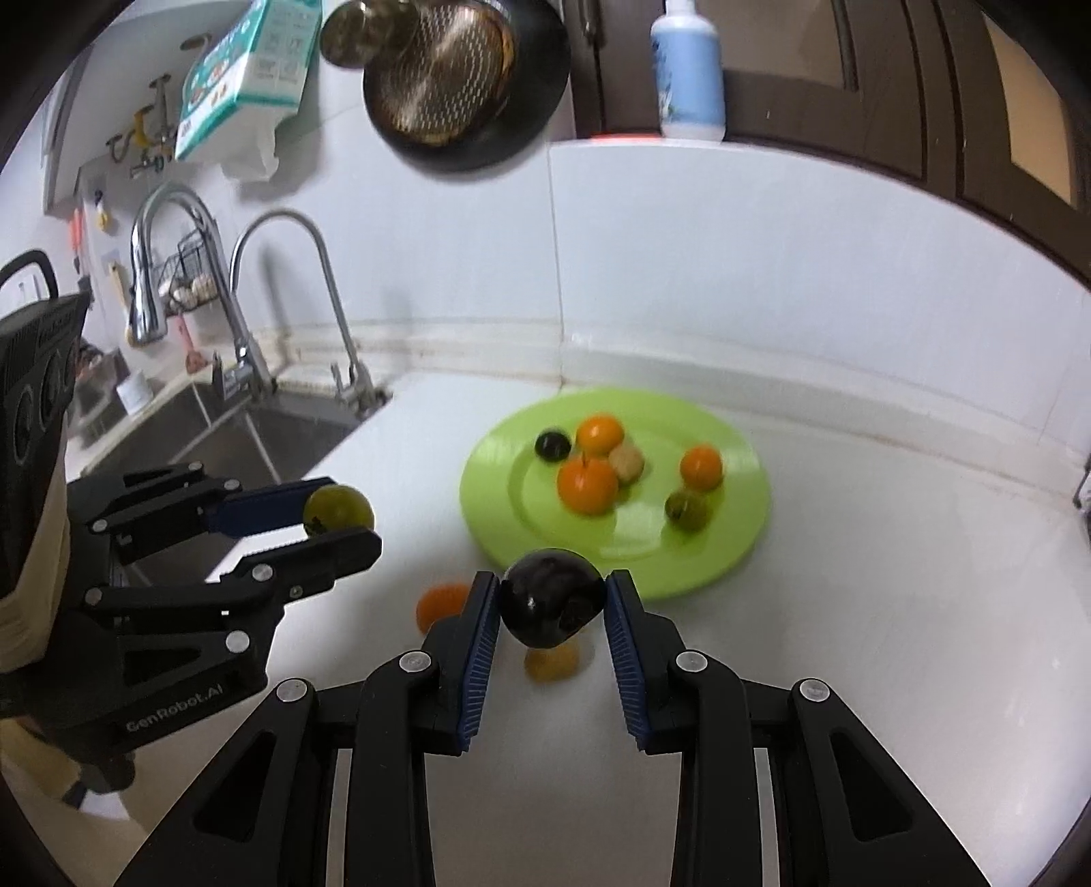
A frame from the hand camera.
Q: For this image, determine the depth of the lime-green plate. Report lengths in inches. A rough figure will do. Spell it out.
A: eleven inches
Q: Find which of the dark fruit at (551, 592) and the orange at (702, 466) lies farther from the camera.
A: the orange
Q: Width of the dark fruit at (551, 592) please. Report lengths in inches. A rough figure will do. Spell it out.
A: one inch
